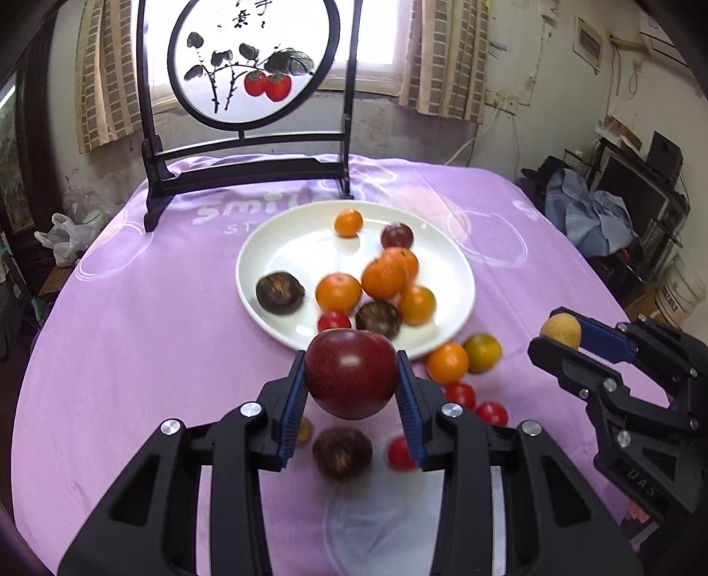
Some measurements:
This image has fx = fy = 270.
What's the camera's distance to the dark red apple located at <352, 375>? In cm, please. Just the number.
9

How far from the camera would you say the purple tablecloth located at <133, 355> is? In cm, please. Just the number.
21

Which one is closer up, the white plate located at <266, 248> or the dark brown fruit located at <280, 293>?
dark brown fruit

